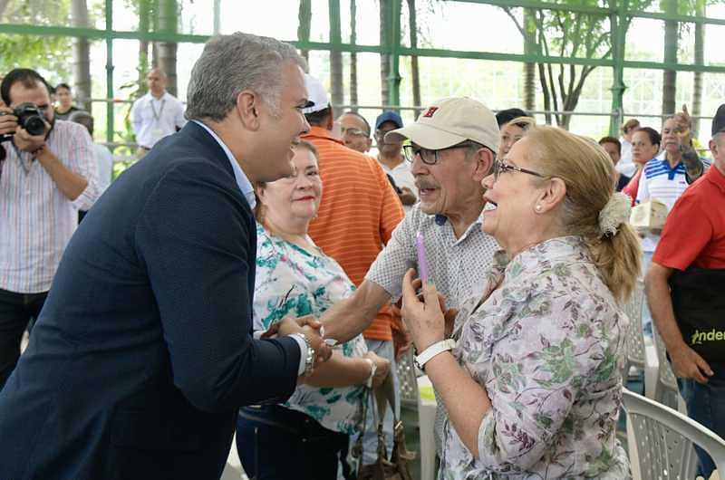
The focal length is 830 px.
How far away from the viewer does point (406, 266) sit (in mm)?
2678

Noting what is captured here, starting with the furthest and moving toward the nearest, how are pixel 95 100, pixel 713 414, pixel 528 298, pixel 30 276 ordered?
pixel 95 100 > pixel 30 276 > pixel 713 414 > pixel 528 298

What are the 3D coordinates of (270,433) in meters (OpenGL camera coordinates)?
(-0.28, -0.59, -2.55)

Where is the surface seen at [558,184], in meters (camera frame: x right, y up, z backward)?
(0.43, 0.12, -1.82)

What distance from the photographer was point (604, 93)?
1403cm

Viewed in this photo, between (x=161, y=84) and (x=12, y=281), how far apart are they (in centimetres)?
654

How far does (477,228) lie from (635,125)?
343 inches

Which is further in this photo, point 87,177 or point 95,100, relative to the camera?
point 95,100

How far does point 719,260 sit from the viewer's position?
306 centimetres

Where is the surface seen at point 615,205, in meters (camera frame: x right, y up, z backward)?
(0.56, 0.08, -1.83)

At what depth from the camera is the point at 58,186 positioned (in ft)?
13.0

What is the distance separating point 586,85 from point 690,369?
1144cm

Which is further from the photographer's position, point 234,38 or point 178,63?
point 178,63

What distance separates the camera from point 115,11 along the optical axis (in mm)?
10922

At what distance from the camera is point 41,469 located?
1.68 meters

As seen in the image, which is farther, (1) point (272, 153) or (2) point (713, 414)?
(2) point (713, 414)

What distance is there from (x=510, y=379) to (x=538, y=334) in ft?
0.34

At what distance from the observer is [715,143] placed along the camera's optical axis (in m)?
3.11

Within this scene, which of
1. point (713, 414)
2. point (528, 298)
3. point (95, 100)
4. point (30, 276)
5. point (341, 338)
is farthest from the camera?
point (95, 100)

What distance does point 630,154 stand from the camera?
10062mm

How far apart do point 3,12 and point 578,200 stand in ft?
34.7

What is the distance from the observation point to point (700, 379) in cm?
311

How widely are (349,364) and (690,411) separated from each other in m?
1.56
